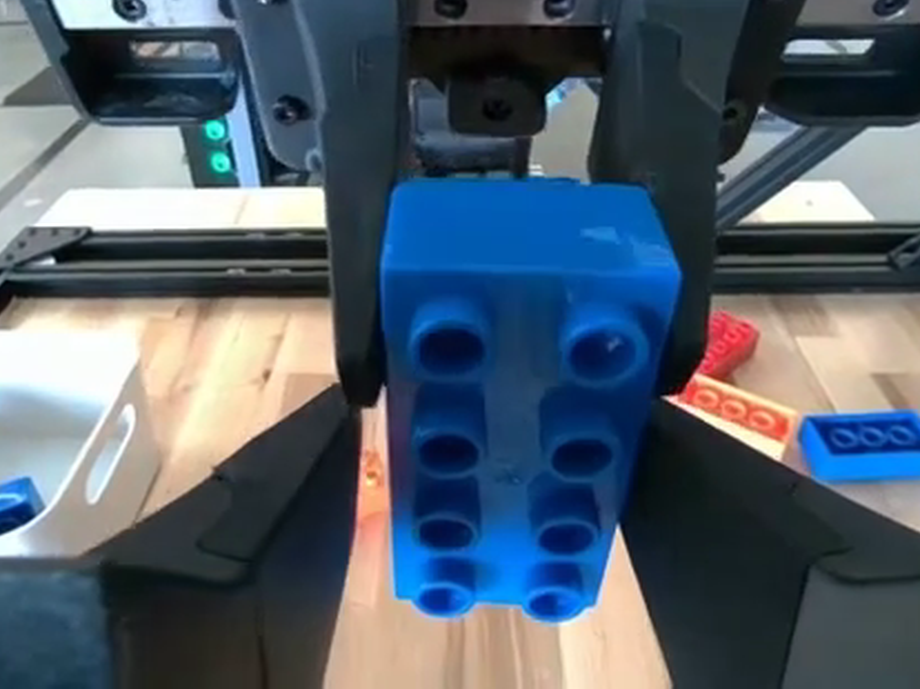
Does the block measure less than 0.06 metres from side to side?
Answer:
Yes
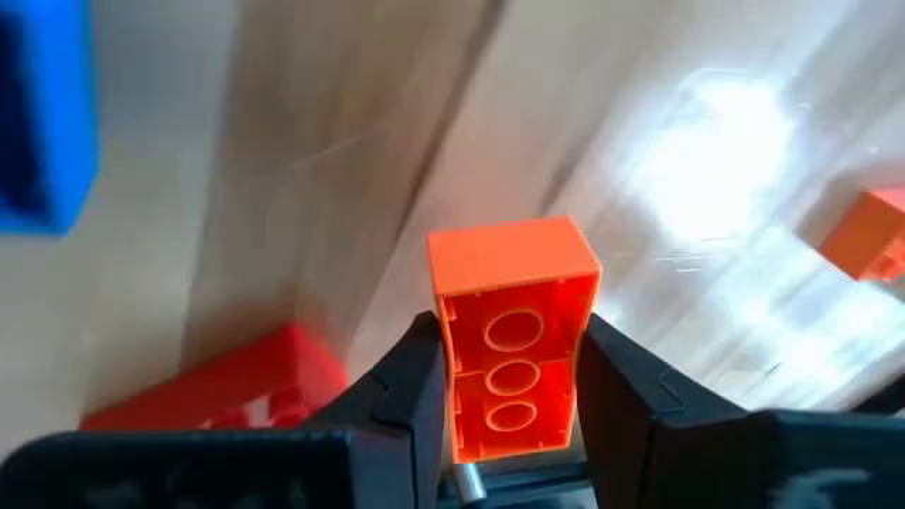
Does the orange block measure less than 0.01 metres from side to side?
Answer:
No
